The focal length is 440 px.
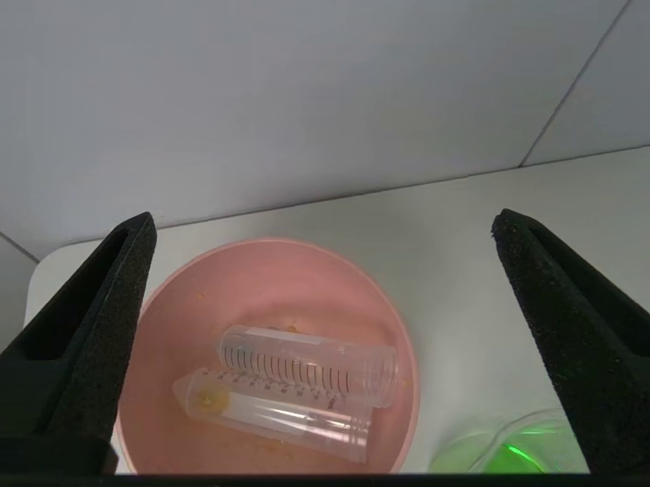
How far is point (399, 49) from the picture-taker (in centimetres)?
23.0

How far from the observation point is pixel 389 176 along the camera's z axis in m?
0.340

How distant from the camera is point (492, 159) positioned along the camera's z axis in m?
0.348

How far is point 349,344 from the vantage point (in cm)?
27.1

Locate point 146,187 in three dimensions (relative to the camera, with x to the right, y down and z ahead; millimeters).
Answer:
(-121, -38, 287)

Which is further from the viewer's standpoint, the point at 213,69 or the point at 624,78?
the point at 624,78

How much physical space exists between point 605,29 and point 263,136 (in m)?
0.201

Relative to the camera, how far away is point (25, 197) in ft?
0.880

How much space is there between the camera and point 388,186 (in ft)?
1.157

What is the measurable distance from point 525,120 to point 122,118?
26.2cm

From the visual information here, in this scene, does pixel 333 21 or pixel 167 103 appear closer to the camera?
pixel 333 21

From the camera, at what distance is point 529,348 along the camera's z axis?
11.93 inches

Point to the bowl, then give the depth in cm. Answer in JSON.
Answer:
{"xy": [186, 297], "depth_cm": 24.9}

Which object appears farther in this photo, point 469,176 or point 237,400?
point 469,176

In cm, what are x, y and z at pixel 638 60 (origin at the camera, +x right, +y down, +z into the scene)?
(19.2, -11.3, 28.1)

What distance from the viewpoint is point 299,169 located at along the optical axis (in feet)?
1.007

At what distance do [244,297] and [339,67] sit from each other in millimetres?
147

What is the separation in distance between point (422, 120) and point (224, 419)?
22.6 cm
